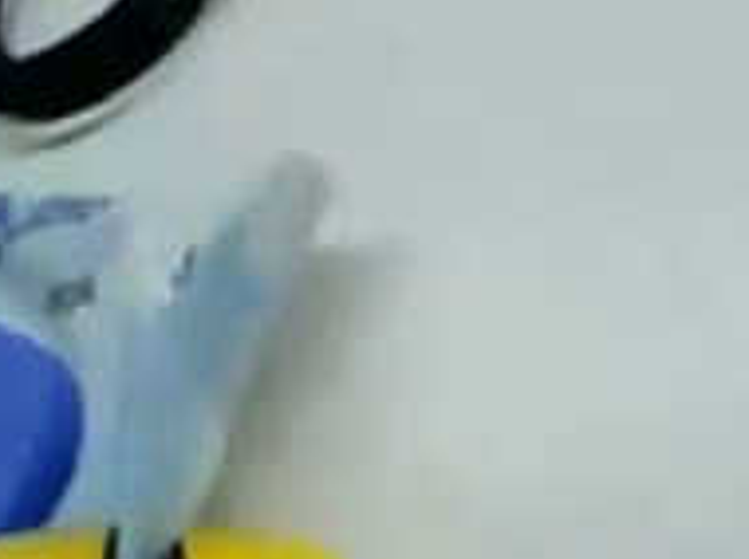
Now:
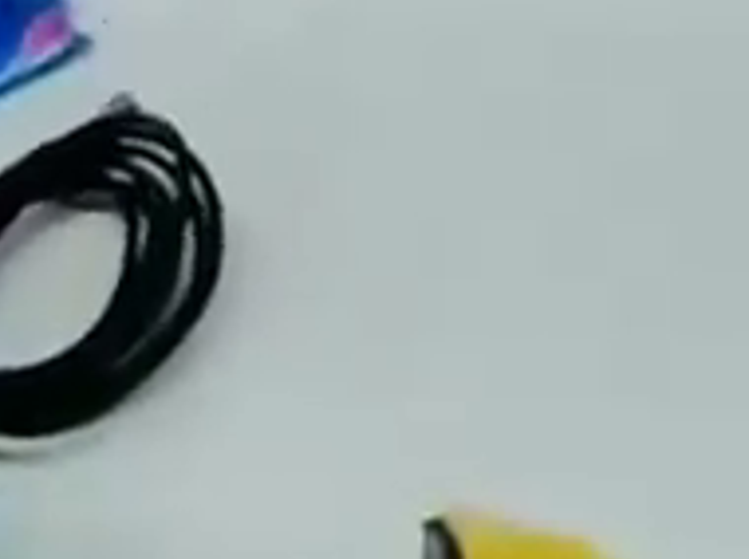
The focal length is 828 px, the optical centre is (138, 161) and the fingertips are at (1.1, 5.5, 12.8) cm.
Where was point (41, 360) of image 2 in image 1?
[92, 20]
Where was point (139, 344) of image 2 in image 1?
out of view
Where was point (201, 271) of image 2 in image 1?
out of view
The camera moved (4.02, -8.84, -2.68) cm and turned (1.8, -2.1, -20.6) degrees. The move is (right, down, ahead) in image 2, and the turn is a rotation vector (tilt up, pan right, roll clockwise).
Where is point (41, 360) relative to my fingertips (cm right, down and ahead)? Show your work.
In image 1: (92, 20)
Lens distortion: small
Corrected for the turn = (92, 20) rotated by (-1.8, 2.1, 20.6) degrees = (170, 44)
Shift in y = 44 - 360 = -316 px
Pixels from centre = 44 - 161 = -117 px
Depth = (focal length × move down - pixels from centre × move ahead) / shift = (828 × (-8.84) - (-117) × (-2.68)) / (-316) = (-7319.52 - 313.56) / (-316) = -7633.08 / (-316) = 24.2 cm
Right of the camera ≈ -2.9 cm
Down from the camera ≈ 6.0 cm
From the fingertips = (right, down, depth) - fingertips = (-2.9, 6.0, 24.2) - (1.1, 5.5, 12.8) = (-4.0, 0.5, 11.4) cm
If I closed now, would that point be between the fingertips? no
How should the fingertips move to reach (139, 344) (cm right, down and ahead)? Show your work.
In image 1: out of view, so can't triangulate
Depth ≈ 22.2 cm
Right of the camera = (x - centre x) × depth / focal length = (139 - 138) × 22.2 / 828 = 0.0 cm
Down from the camera = (y - centre y) × depth / focal length = (344 - 161) × 22.2 / 828 = 4.9 cm
From the fingertips = (right, down, depth) - fingertips = (0.0, 4.9, 22.2) - (1.1, 5.5, 12.8) = (-1.1, -0.6, 9.4) cm
If I closed now, would that point be between the fingertips? no
